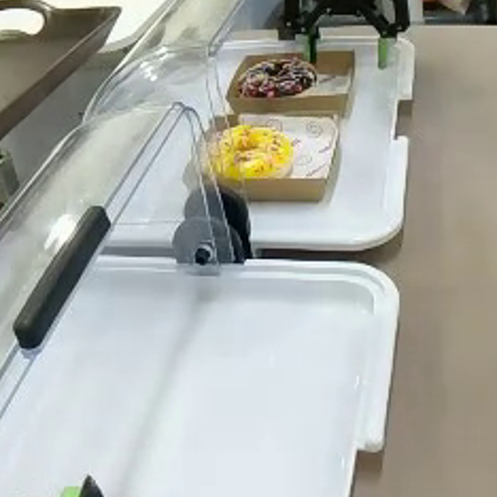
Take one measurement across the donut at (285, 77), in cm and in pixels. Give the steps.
Physical span ≈ 8.6 cm
Opposite edges: (243, 77), (317, 77)
Apparent span = 317 − 243 = 74 px
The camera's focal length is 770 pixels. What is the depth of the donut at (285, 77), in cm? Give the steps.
Depth = focal length × physical span / apparent span = 770 × 8.6 / 74 = 89.5 cm
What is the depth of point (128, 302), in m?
0.625
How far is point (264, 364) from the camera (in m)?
0.555
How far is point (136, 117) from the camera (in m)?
0.496
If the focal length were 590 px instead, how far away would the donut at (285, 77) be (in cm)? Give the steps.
Depth = focal length × physical span / apparent span = 590 × 8.6 / 74 = 68.6 cm
